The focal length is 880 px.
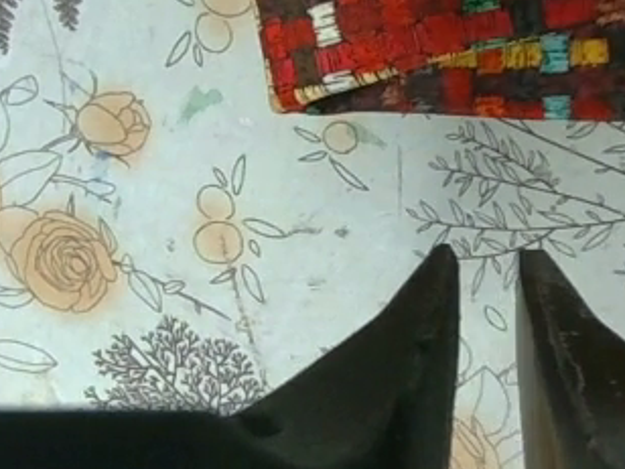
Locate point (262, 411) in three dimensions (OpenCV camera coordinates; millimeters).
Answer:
(-4, 16, 84)

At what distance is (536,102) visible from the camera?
186 millimetres

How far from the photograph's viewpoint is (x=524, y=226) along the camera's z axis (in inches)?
7.98

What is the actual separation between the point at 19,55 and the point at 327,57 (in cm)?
10.4

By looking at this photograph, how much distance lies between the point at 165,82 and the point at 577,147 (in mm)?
100

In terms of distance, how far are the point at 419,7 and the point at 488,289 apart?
0.08 meters

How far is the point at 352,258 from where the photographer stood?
0.22 m

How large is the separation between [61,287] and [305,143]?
0.08 metres

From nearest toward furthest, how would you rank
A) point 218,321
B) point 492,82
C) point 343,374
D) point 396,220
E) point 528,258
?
1. point 343,374
2. point 528,258
3. point 492,82
4. point 396,220
5. point 218,321

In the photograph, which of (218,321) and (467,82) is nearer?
(467,82)

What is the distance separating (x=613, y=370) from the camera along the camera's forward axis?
8.9 cm

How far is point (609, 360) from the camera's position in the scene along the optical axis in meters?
0.09

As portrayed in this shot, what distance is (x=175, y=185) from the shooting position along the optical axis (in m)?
0.23

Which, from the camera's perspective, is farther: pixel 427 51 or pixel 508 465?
pixel 508 465

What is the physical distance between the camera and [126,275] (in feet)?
0.78

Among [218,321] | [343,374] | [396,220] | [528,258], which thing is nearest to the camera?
[343,374]

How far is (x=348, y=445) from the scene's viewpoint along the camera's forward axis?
0.07 metres

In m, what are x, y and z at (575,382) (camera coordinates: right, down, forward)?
(0.026, 0.015, 0.086)

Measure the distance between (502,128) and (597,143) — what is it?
0.02 m

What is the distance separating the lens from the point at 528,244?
0.20m

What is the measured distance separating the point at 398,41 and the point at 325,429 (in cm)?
9.0

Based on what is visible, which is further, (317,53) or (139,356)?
(139,356)

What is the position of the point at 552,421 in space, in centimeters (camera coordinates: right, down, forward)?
(2.2, 1.7, 7.8)
